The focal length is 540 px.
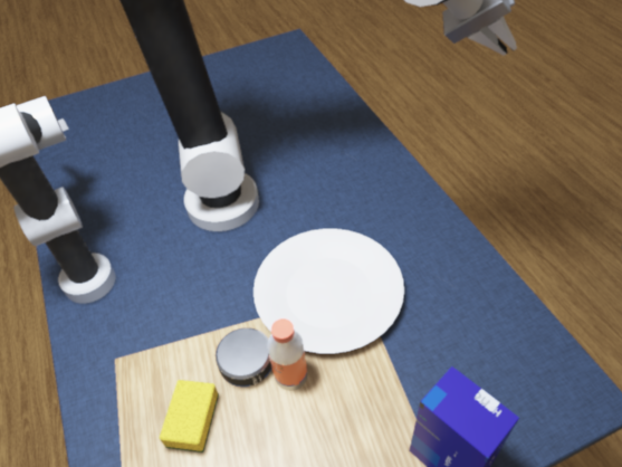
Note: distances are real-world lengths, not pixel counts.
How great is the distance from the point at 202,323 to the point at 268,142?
0.453 meters

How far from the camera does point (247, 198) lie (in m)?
1.017

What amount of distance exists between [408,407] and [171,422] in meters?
0.331

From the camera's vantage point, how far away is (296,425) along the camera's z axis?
76.9 centimetres

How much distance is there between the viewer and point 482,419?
0.597 metres

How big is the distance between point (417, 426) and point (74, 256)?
0.576 m

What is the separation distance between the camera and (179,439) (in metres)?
0.729

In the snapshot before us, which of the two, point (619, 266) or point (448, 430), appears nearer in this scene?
point (448, 430)

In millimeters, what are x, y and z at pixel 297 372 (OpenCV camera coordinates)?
(-19, 196, 767)

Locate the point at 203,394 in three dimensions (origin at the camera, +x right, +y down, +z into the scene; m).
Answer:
(-0.151, 0.227, 0.768)

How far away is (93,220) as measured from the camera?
3.448 feet

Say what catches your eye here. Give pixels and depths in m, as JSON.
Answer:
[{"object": "can", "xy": [243, 358], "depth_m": 0.803}, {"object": "bottle", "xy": [287, 355], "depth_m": 0.728}, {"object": "sponge", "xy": [189, 416], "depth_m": 0.749}, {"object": "box", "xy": [460, 431], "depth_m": 0.590}]

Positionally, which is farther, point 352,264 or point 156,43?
point 352,264

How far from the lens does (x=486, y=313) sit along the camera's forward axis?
87.0cm

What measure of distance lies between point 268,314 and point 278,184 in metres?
0.313

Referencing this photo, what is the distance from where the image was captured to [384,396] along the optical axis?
79.0cm

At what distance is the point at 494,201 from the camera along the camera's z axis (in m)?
2.075

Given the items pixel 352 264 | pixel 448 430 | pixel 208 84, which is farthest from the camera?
pixel 352 264
